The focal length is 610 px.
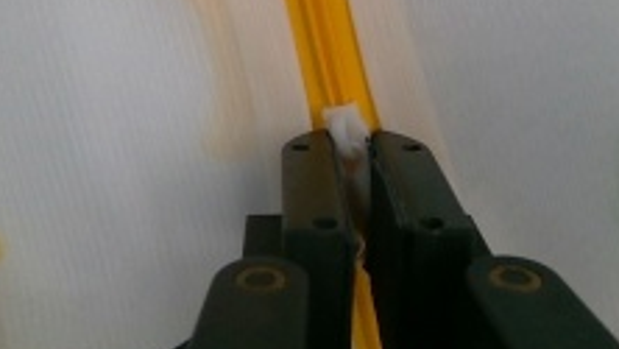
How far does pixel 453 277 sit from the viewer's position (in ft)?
0.24

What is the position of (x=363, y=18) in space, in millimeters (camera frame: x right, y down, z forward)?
(10, -30, 115)

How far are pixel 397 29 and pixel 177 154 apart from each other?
0.158 ft

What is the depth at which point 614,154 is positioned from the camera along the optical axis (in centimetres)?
11.9

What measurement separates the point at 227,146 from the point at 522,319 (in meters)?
0.07

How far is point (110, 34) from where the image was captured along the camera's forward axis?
0.357 ft

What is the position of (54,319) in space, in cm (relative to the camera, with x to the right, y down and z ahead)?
(-5.1, 2.9, 12.2)

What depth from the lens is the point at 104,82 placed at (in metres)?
0.11

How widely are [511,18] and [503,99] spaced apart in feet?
0.05

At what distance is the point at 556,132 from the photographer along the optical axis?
4.66 inches

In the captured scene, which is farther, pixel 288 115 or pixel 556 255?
pixel 556 255

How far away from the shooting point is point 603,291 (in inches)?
4.95

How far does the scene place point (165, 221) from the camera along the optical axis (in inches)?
4.74

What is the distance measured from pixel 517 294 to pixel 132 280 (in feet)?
0.27

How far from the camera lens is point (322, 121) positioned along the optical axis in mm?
101

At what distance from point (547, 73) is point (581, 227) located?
0.107 feet

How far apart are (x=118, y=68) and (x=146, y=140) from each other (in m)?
0.01

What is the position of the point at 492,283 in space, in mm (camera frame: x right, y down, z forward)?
(20, 12, 66)

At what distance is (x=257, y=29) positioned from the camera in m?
0.11
